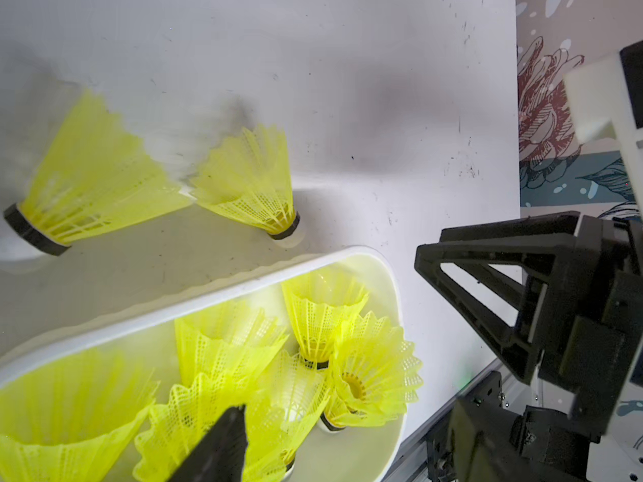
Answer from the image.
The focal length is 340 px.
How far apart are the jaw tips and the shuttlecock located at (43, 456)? about 12.0 centimeters
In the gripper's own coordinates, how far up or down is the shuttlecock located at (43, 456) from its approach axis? down by 3.8 centimeters
